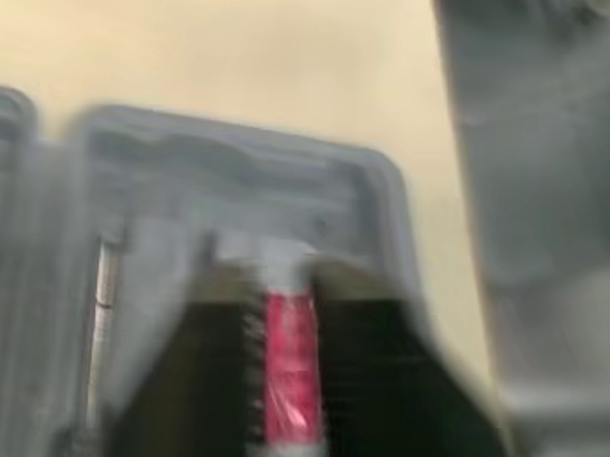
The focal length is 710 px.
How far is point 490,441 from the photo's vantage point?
2.57 inches

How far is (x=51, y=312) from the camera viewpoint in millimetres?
188

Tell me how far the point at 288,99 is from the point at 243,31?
0.126 ft

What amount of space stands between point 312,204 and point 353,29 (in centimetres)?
10.8

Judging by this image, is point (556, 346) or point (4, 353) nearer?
point (4, 353)

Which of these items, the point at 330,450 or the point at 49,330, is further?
the point at 49,330

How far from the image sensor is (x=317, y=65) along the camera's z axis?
301 millimetres

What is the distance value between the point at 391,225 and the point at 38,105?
0.427 feet

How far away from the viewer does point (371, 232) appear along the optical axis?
0.253 m

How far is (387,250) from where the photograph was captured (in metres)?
0.246

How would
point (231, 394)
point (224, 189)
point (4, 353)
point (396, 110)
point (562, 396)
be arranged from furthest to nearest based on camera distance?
point (562, 396)
point (396, 110)
point (224, 189)
point (4, 353)
point (231, 394)

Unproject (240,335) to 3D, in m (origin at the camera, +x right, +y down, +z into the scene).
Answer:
(-0.007, 0.011, 0.072)

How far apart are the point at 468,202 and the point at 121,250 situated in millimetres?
144

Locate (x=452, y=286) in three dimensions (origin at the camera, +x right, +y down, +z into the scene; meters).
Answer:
(0.052, 0.021, 0.264)

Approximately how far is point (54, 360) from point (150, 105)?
112 millimetres

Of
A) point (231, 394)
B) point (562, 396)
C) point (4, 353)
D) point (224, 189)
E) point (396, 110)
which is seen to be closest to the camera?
point (231, 394)

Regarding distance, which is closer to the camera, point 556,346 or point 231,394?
point 231,394

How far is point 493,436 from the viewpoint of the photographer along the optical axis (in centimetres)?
6.6

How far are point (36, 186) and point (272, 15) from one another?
0.476 feet

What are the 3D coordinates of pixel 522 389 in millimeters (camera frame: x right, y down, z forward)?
(119, 89, 409)

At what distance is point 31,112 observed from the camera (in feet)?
0.719

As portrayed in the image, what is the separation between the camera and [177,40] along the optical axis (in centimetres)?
28.1

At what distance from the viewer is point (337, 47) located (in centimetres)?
31.2
